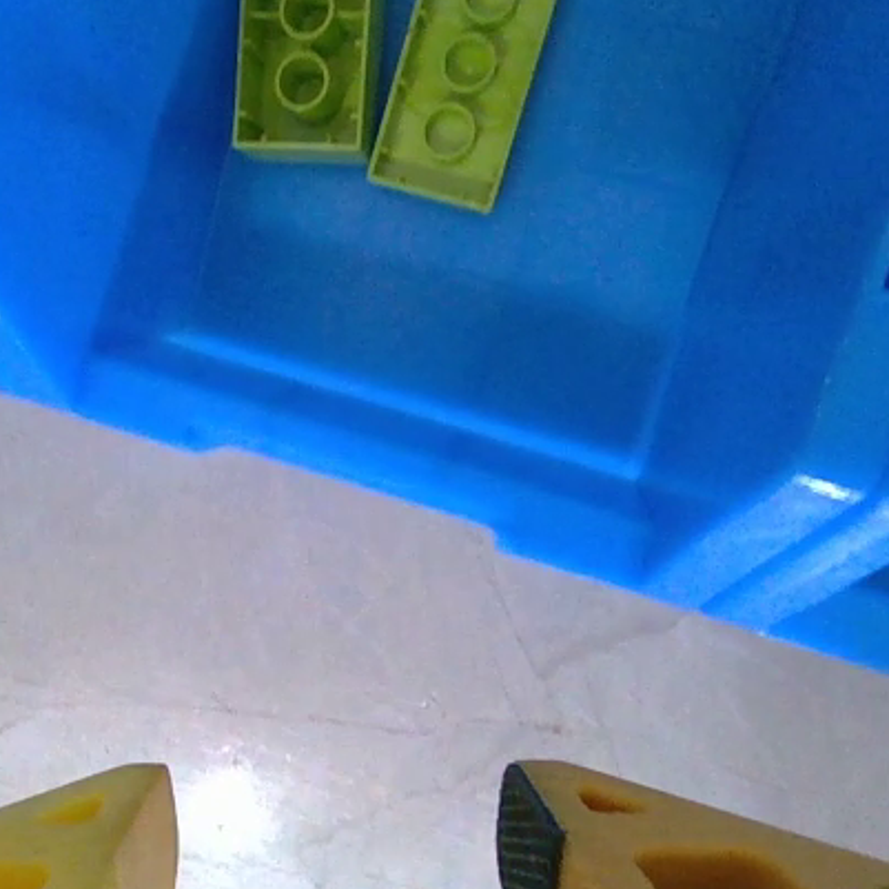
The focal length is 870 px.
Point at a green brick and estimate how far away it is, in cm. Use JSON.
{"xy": [484, 7], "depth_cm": 20.5}
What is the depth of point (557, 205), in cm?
21.6
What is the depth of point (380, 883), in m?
0.26
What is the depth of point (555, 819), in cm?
7.6
